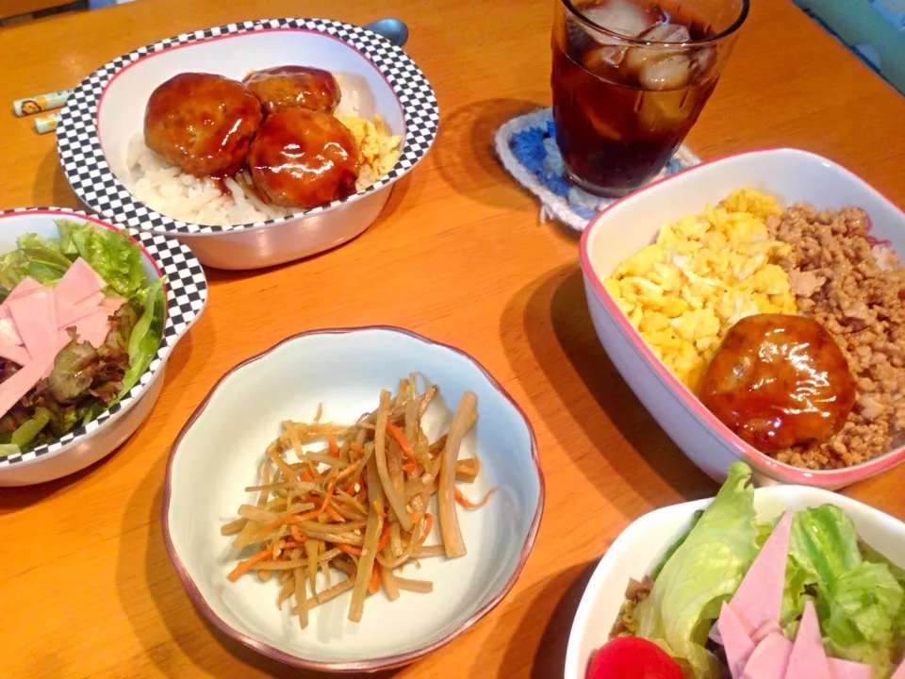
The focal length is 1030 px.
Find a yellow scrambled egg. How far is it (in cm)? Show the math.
Position in the image: (703, 281)
Endpoints: (643, 336), (779, 209)
Apparent size = √((779 - 643)² + (336 - 209)²) = 186 px
True size ≈ 7.5 cm
Depth = focal length × true size / apparent size = 1030 × 7.5 / 186 = 41.5 cm
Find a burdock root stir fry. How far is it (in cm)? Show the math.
Position in the image: (357, 502)
Endpoints: (233, 581), (476, 419)
Apparent size = √((476 - 233)² + (581 - 419)²) = 292 px
True size ≈ 10.5 cm
Depth = focal length × true size / apparent size = 1030 × 10.5 / 292 = 37.0 cm
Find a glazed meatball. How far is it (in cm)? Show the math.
Position in the image: (779, 382)
Endpoints: (707, 367), (854, 397)
Apparent size = √((854 - 707)² + (397 - 367)²) = 150 px
True size ≈ 5.4 cm
Depth = focal length × true size / apparent size = 1030 × 5.4 / 150 = 37.1 cm
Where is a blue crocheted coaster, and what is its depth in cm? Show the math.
Position in the image: (550, 169)
Endpoints: (497, 150), (697, 163)
Apparent size = √((697 - 497)² + (163 - 150)²) = 200 px
True size ≈ 9.5 cm
Depth = focal length × true size / apparent size = 1030 × 9.5 / 200 = 48.9 cm
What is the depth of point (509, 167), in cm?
48.6
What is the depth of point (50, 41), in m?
0.526
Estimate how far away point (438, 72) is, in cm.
53.9
